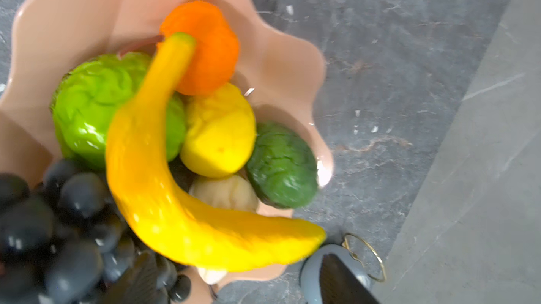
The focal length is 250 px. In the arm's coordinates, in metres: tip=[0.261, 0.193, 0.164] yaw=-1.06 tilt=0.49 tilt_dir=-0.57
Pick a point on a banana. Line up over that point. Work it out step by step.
Banana: at (167, 186)
Going straight down, the gripper lands at: (199, 200)
Offset right in the image: about -0.017 m
Offset up in the image: about 0.013 m
Image right, in the arm's axes = (cos(yaw), sin(yaw)) = (cos(-1.06), sin(-1.06)) = (0.489, -0.872)
Image up, in the arm's axes = (-sin(yaw), cos(yaw)) = (0.872, 0.489)
Move = offset right * image right + offset up * image up = -0.017 * (0.489, -0.872) + 0.013 * (0.872, 0.489) = (0.003, 0.021) m
Goal = tip + move = (0.261, 0.193) + (0.003, 0.021) = (0.264, 0.214) m
Length of the move = sqrt(0.003^2 + 0.021^2) = 0.021 m
Already lined up (within 0.02 m)? 0.021 >= 0.02, so no
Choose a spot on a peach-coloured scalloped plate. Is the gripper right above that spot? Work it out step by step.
Peach-coloured scalloped plate: at (60, 13)
Going straight down, the gripper lands at: (199, 200)
Offset right in the image: about -0.056 m
Offset up in the image: about 0.090 m
Image right, in the arm's axes = (cos(yaw), sin(yaw)) = (cos(-1.06), sin(-1.06)) = (0.489, -0.872)
Image up, in the arm's axes = (-sin(yaw), cos(yaw)) = (0.872, 0.489)
Move = offset right * image right + offset up * image up = -0.056 * (0.489, -0.872) + 0.090 * (0.872, 0.489) = (0.051, 0.093) m
Goal = tip + move = (0.261, 0.193) + (0.051, 0.093) = (0.312, 0.286) m
Length of the move = sqrt(0.051^2 + 0.093^2) = 0.106 m
Lined up (within 0.02 m)? 0.106 >= 0.02, so no
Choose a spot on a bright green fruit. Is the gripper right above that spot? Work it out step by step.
Bright green fruit: at (97, 104)
Going straight down, the gripper lands at: (199, 200)
Offset right in the image: about -0.044 m
Offset up in the image: about 0.049 m
Image right, in the arm's axes = (cos(yaw), sin(yaw)) = (cos(-1.06), sin(-1.06)) = (0.489, -0.872)
Image up, in the arm's axes = (-sin(yaw), cos(yaw)) = (0.872, 0.489)
Move = offset right * image right + offset up * image up = -0.044 * (0.489, -0.872) + 0.049 * (0.872, 0.489) = (0.021, 0.062) m
Goal = tip + move = (0.261, 0.193) + (0.021, 0.062) = (0.282, 0.255) m
Length of the move = sqrt(0.021^2 + 0.062^2) = 0.065 m
Lined up (within 0.02 m)? 0.065 >= 0.02, so no
